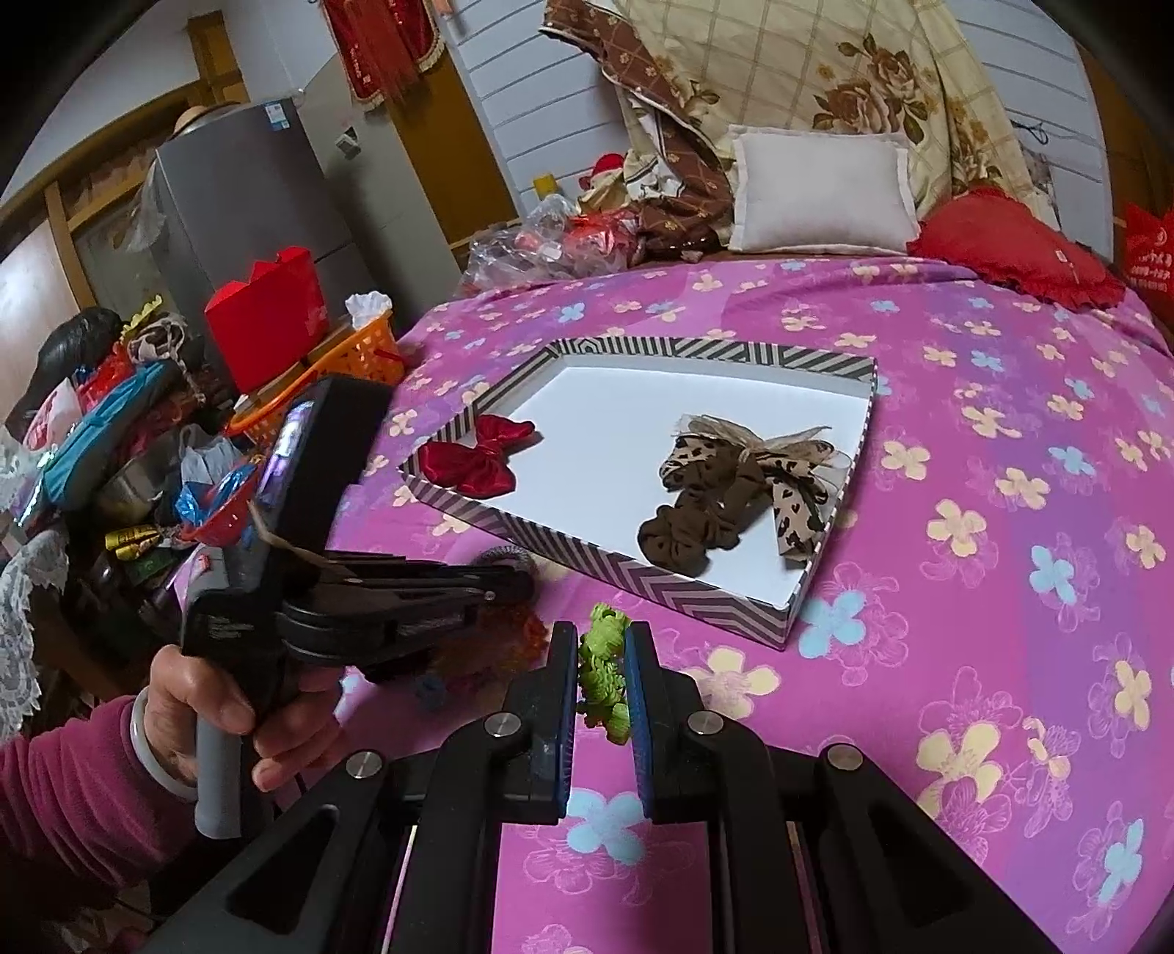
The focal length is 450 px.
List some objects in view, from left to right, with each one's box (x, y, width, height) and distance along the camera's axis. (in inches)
red bag: [205, 247, 122, 145], 18.8 in
striped white box: [401, 336, 476, 313], 15.2 in
dark red scrunchie: [418, 415, 117, 84], 14.0 in
clear plastic bag: [459, 193, 179, 104], 36.9 in
red bag: [564, 207, 74, 65], 34.1 in
brown scrunchie: [638, 440, 102, 136], 9.2 in
white pillow: [729, 125, 190, 130], 26.1 in

